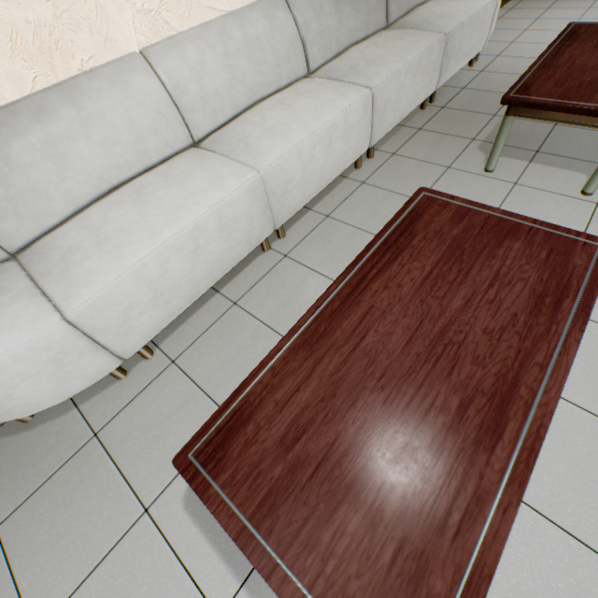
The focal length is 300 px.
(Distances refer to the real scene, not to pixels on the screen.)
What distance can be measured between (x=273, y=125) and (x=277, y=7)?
96cm

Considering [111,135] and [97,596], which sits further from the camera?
[111,135]

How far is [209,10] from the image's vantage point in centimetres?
196

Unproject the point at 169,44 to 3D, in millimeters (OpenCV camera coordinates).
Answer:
(-756, -1488, 1747)

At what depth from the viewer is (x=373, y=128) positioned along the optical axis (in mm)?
2426

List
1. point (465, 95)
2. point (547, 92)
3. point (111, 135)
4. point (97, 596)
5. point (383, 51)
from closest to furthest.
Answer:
point (97, 596), point (111, 135), point (547, 92), point (383, 51), point (465, 95)

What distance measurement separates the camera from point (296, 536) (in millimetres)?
757

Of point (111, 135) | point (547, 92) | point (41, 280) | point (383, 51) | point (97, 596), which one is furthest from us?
point (383, 51)

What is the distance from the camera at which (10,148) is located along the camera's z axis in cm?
139

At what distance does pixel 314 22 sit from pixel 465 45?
5.83 ft

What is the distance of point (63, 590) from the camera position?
118 cm

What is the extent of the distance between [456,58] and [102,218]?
3576 millimetres

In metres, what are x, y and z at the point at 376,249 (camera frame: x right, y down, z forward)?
(0.34, -0.22, 1.31)

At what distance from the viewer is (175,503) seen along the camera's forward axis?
1.31 m

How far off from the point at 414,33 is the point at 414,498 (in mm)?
3596

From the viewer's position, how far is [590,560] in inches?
40.6

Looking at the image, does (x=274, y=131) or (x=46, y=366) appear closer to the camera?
(x=46, y=366)

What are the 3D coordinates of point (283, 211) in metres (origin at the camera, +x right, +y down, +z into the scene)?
(-0.10, -0.59, 2.02)

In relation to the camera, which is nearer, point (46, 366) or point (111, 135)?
point (46, 366)

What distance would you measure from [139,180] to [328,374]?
1588 mm

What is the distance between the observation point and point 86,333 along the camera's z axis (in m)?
1.37

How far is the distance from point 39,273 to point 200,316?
809 millimetres

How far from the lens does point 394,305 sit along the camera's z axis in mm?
1124
